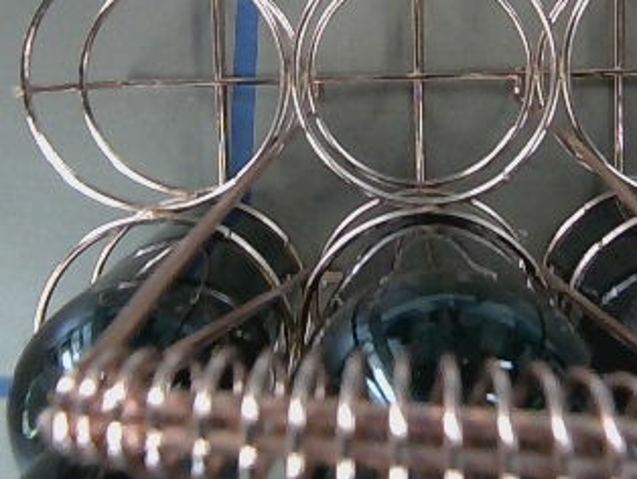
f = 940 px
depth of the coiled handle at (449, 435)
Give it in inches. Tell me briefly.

Measured from the camera, the coiled handle at (449, 435) is 4 in away.

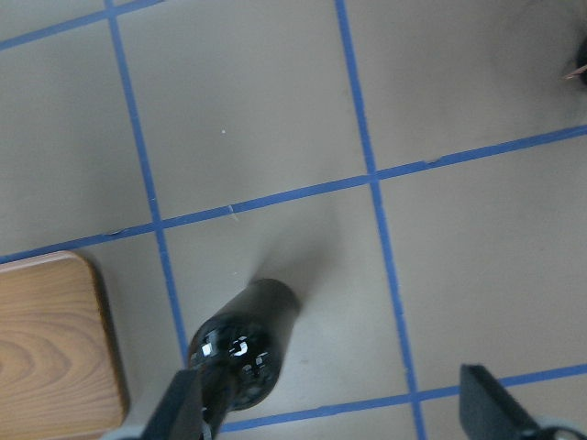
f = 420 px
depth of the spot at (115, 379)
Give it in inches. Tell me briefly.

Measured from the camera, the spot at (115, 379) is 19 in away.

